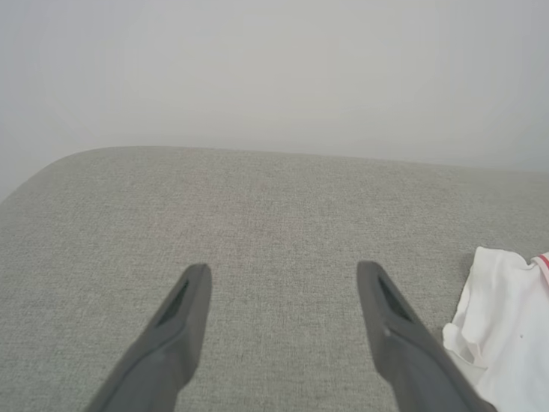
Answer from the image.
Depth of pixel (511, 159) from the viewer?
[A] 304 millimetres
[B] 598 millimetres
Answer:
[B] 598 millimetres
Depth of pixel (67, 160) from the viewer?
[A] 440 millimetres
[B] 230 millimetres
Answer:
[A] 440 millimetres
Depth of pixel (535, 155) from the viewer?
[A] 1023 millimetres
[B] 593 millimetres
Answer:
[B] 593 millimetres
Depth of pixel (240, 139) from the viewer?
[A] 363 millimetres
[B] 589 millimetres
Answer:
[B] 589 millimetres
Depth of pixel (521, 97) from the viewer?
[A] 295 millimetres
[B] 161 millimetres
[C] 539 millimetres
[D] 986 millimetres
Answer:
[C] 539 millimetres
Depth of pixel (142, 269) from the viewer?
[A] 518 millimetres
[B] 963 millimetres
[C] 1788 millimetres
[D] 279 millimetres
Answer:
[D] 279 millimetres
